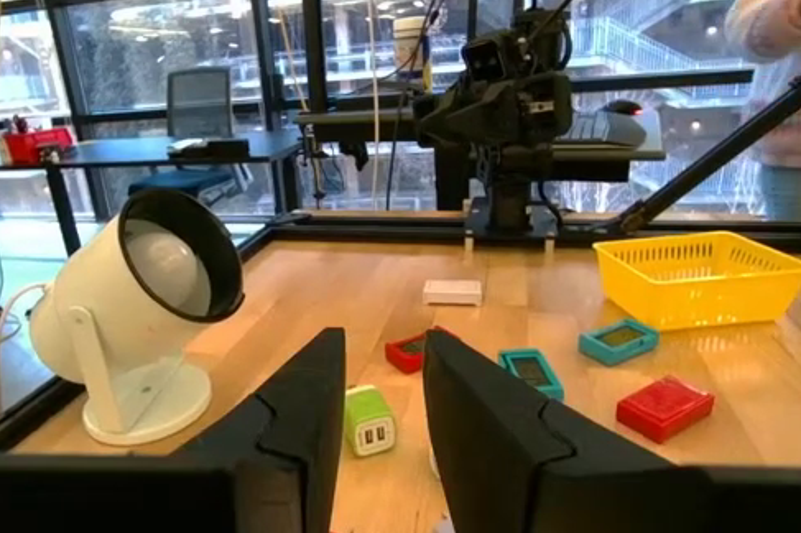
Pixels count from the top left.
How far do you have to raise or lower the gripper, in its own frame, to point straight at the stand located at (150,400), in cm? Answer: down 20.4
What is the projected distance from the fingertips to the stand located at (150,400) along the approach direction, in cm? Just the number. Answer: 27.5
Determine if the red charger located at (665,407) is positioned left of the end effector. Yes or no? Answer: no
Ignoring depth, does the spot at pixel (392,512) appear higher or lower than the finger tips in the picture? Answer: lower
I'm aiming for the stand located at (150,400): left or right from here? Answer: left
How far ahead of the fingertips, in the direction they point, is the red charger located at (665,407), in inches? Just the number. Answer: 8.6
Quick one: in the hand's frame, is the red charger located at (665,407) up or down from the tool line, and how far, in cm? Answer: down 17.0
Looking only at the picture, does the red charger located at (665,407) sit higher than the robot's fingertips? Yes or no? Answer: no
